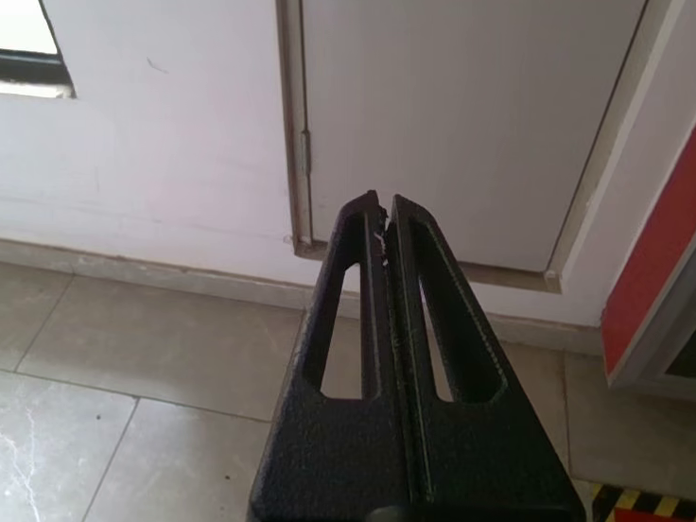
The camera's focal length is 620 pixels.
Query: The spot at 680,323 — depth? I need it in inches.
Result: Around 39.3in.
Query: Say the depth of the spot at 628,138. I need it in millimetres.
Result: Around 976mm.
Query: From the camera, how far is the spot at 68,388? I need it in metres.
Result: Around 1.300m.
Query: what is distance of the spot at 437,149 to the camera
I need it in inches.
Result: Around 43.1in.
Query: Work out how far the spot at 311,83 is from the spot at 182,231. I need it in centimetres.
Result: Around 48.3cm.
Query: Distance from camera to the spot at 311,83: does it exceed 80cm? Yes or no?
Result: Yes.
